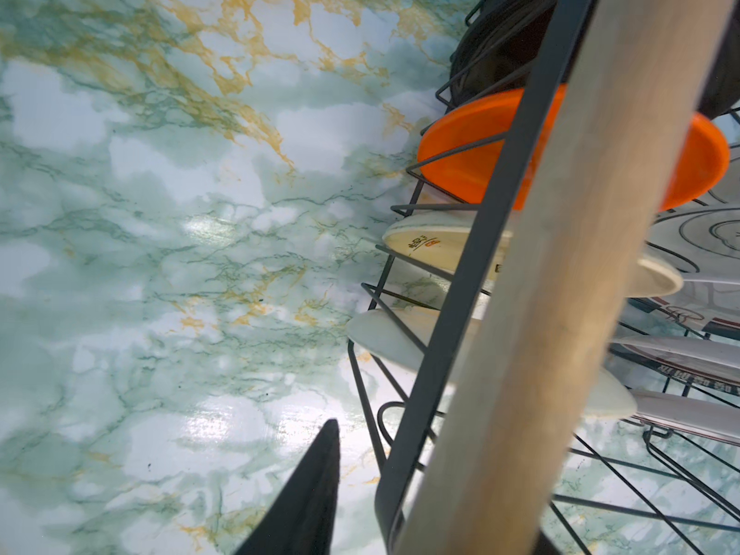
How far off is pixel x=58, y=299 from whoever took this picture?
about 7.8 in

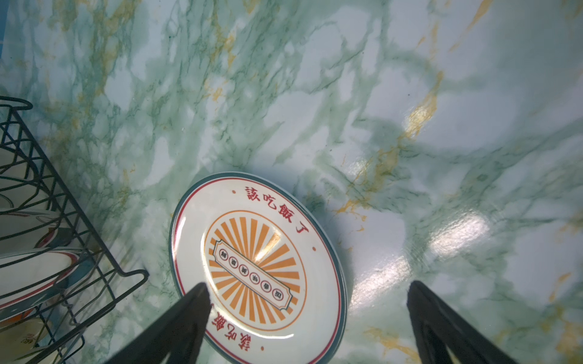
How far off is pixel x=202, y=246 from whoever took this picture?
about 8.1 in

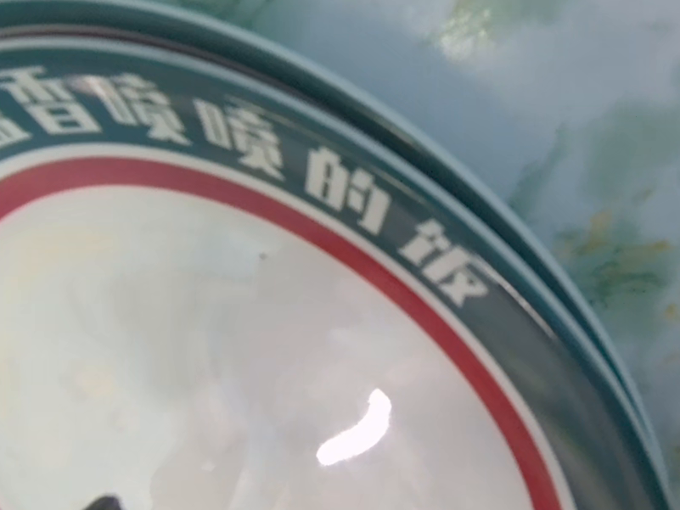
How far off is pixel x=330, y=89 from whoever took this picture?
about 2.7 in

